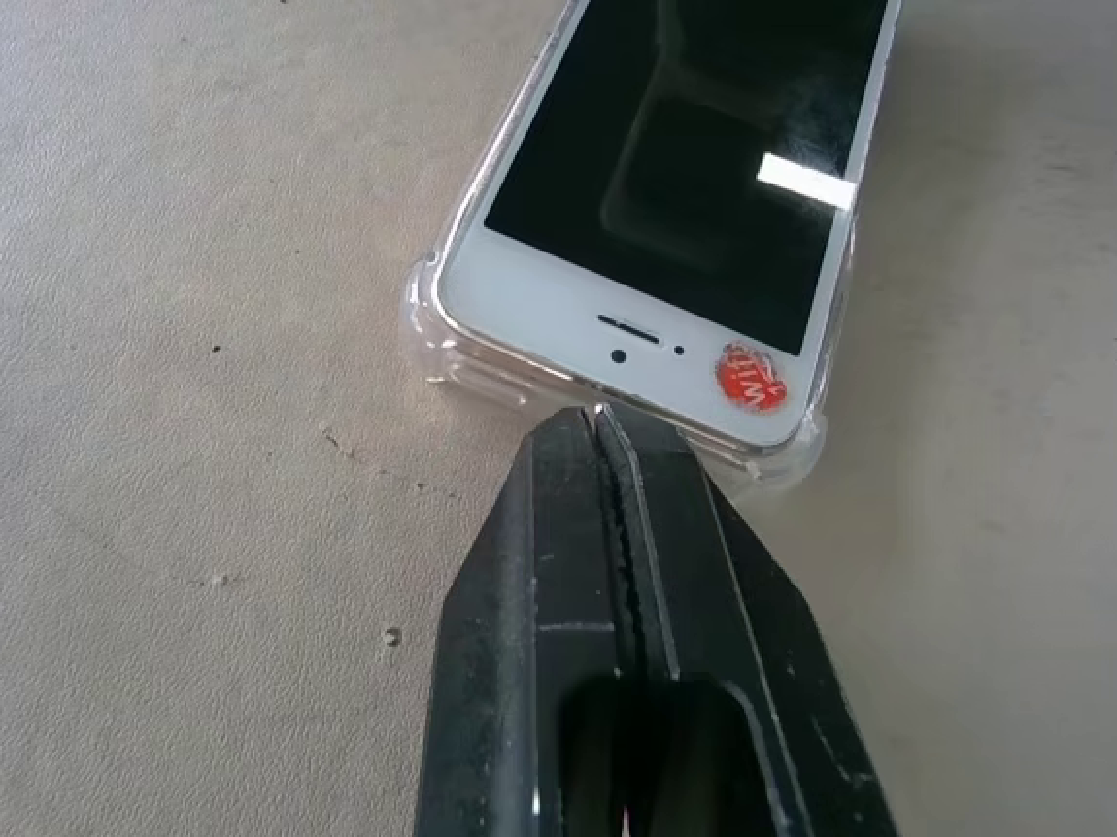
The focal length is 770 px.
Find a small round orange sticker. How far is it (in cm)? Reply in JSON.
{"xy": [748, 379], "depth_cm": 11.0}
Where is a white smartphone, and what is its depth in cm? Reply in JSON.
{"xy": [649, 243], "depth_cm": 11.7}
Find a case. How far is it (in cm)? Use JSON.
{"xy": [451, 356], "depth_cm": 11.0}
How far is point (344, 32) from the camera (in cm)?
13.5
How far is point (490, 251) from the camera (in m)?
0.112
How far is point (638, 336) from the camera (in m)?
0.111
